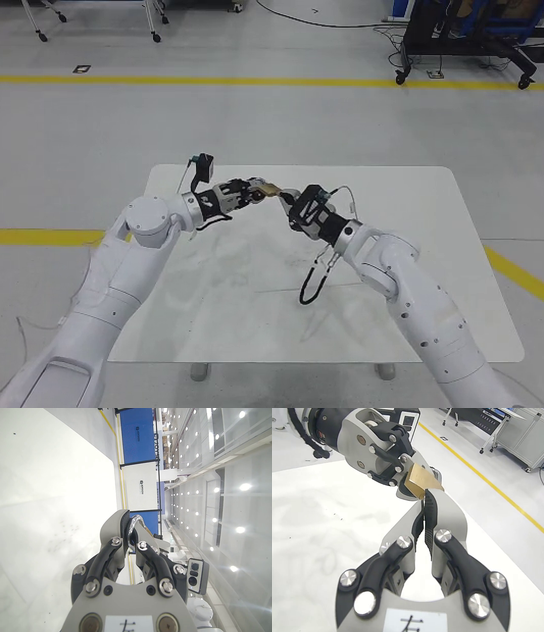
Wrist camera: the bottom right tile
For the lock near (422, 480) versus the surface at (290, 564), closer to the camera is the lock near (422, 480).
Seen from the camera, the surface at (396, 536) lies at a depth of 9.3 centimetres.
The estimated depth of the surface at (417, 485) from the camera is 17.0 centimetres.
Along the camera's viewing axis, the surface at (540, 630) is 32.7 centimetres out.
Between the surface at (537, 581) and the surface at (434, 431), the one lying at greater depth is the surface at (434, 431).
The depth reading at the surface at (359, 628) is 6.2 centimetres.
